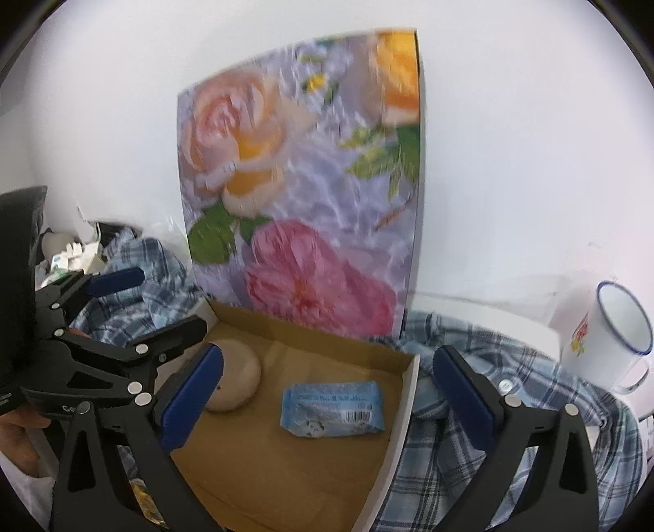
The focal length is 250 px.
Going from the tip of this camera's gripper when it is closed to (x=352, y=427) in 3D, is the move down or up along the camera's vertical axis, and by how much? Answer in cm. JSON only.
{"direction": "down", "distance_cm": 8.3}

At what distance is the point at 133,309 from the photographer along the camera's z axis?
31.2 centimetres

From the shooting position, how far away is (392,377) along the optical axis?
21.2cm

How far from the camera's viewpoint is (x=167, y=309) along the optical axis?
0.29 m

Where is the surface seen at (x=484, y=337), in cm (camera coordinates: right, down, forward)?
(15.4, 6.3, 20.4)

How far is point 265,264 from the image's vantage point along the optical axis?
0.27 meters

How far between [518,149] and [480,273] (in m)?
0.15

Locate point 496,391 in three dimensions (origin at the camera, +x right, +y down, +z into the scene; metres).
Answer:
(0.060, 0.041, 0.066)

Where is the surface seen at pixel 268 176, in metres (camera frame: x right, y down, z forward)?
(-0.056, -0.094, 0.226)

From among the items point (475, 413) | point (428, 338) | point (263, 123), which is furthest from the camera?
point (428, 338)

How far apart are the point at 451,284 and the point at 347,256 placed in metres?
0.15

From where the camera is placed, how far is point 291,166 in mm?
214

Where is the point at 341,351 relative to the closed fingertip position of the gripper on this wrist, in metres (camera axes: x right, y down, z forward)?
(0.012, 0.035, 0.094)

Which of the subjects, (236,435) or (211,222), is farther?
(211,222)

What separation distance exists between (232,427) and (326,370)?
106 millimetres

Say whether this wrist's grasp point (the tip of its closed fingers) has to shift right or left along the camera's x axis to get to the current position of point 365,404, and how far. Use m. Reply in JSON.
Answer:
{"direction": "right", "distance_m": 0.029}

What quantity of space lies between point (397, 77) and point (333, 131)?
0.07 metres

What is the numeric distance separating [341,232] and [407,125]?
0.356ft

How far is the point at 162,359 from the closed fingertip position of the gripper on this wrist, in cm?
8.9

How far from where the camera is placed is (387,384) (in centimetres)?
20.8

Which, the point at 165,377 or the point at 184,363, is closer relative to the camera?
the point at 165,377

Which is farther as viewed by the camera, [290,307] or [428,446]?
[290,307]

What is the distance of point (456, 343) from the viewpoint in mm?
224

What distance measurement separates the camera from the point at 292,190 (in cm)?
22.3

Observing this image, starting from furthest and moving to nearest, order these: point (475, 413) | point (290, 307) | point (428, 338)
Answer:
point (290, 307), point (428, 338), point (475, 413)

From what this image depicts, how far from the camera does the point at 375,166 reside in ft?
0.60
